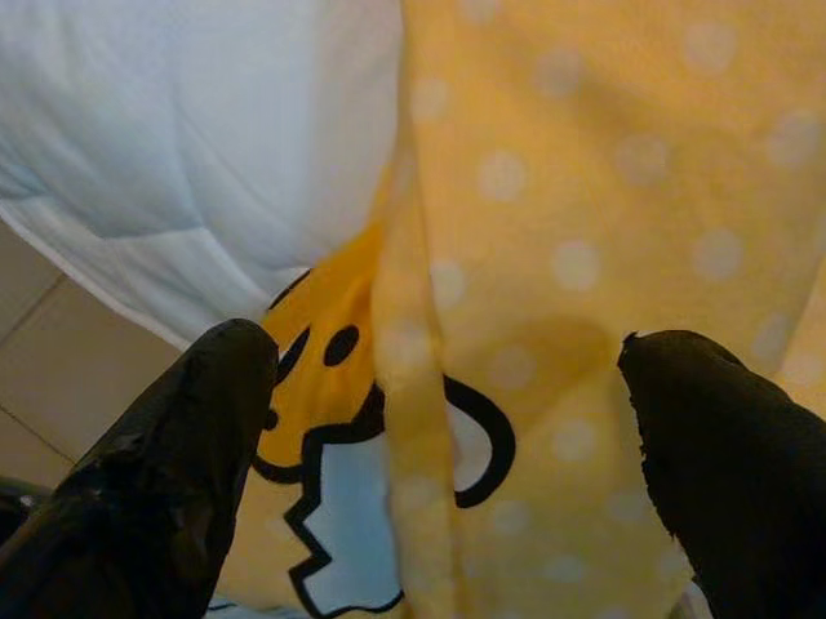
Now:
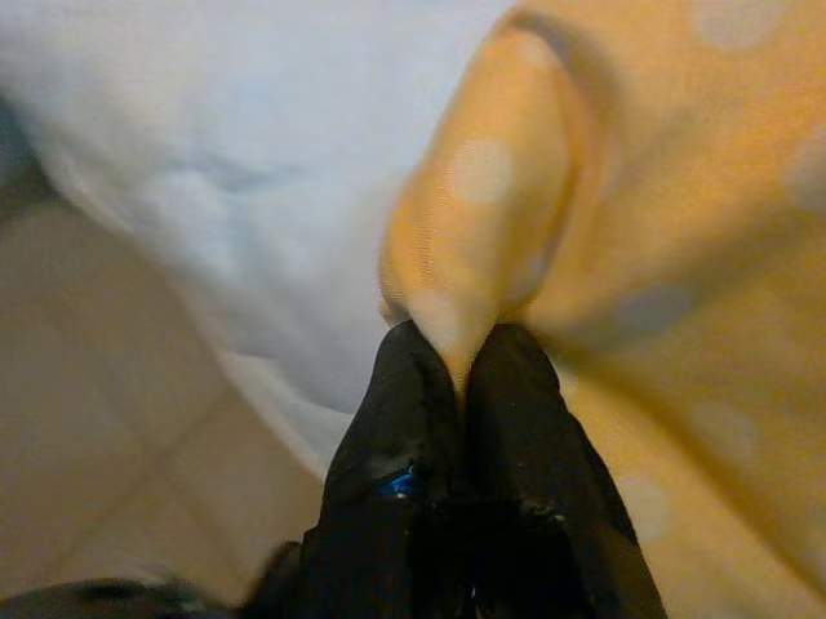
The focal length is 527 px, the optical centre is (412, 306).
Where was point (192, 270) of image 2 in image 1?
out of view
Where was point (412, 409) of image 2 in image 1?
on the gripper
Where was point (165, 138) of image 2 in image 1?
out of view
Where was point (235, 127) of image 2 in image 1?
out of view
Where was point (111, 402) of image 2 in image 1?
out of view
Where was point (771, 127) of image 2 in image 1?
out of view
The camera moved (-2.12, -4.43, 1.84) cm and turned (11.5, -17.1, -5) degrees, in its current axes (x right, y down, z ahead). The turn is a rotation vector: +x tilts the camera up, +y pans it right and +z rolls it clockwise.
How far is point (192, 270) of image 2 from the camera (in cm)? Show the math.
Same point in image 1: out of view, so can't triangulate
Estimated depth ≈ 31.6 cm
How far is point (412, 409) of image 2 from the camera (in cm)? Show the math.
Same point in image 1: it moves with the camera, so can't triangulate
Estimated depth ≈ 6.6 cm
